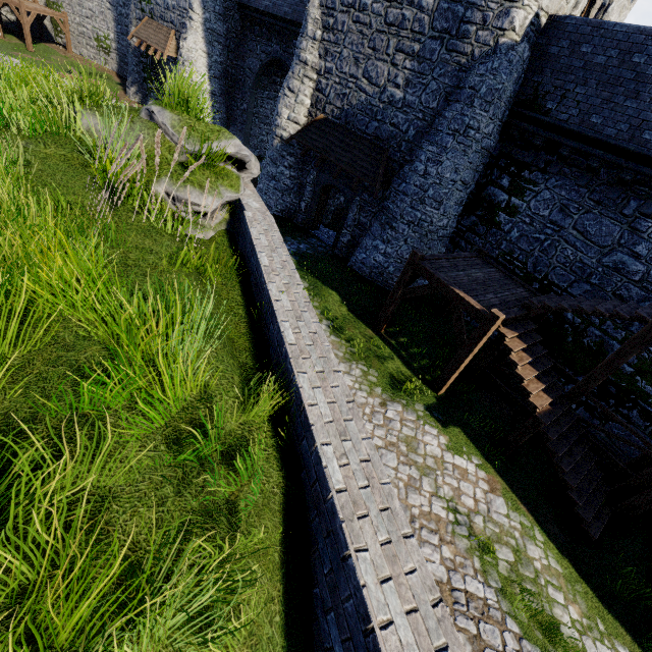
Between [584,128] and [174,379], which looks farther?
[584,128]

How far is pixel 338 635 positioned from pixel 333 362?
2071 millimetres

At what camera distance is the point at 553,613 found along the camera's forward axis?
6305mm

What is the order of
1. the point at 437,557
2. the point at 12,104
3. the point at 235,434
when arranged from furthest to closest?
the point at 437,557 → the point at 12,104 → the point at 235,434

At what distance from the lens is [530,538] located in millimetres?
7363

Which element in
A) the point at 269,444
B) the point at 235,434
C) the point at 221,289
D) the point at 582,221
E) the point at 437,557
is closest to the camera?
the point at 235,434

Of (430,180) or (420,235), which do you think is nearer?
(430,180)

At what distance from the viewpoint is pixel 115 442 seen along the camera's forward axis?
216cm

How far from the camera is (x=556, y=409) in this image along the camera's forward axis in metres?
8.65

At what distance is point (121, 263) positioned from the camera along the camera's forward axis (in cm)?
354

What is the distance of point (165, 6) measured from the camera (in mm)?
21859

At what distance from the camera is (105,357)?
8.43 ft

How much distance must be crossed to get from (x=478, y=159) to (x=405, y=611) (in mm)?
13626

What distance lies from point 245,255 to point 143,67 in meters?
31.5

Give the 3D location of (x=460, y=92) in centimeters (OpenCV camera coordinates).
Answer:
(463, -801, 1117)

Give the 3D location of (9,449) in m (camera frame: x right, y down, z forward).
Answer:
(-1.74, 0.68, 1.80)

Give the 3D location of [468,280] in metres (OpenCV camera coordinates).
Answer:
(4.39, -1.40, 10.07)

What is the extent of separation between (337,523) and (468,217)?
1451 cm

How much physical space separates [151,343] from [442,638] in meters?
2.73

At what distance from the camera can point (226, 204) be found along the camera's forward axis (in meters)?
5.93

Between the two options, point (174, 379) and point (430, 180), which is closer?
point (174, 379)

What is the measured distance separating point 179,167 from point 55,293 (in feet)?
11.2

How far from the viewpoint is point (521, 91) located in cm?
1132
